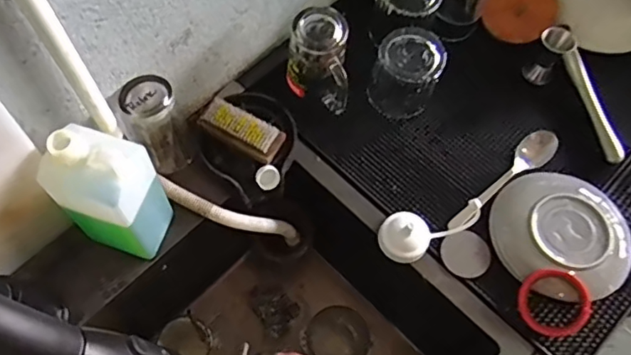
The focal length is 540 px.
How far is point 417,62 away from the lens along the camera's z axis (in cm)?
69.7

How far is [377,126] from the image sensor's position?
74.7cm

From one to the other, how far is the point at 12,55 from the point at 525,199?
2.049 ft

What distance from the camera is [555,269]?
65.0 centimetres

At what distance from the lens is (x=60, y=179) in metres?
0.486

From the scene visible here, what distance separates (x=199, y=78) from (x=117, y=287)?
281mm

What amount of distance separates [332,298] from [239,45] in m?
0.415

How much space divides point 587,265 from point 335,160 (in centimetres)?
31.8

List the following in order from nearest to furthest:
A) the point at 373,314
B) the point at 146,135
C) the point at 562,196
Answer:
the point at 146,135, the point at 562,196, the point at 373,314

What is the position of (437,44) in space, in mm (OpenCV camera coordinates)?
(152, -168, 690)

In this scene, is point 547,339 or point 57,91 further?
point 547,339

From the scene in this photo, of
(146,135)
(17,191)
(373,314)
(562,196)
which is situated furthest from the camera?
(373,314)

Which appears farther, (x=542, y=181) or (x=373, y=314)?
(x=373, y=314)

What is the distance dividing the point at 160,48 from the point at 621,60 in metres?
0.712

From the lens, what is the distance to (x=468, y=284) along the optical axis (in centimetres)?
66.3

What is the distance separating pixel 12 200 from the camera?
509 mm

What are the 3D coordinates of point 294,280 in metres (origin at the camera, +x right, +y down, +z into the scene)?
(-0.034, 0.163, 0.863)

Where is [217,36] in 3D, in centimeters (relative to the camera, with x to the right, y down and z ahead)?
(-12.3, -17.7, 66.9)

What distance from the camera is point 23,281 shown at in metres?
0.626

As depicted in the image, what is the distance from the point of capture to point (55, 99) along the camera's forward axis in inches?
20.49

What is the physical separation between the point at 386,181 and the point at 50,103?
419mm

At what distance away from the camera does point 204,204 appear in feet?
2.161

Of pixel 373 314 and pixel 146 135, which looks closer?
pixel 146 135
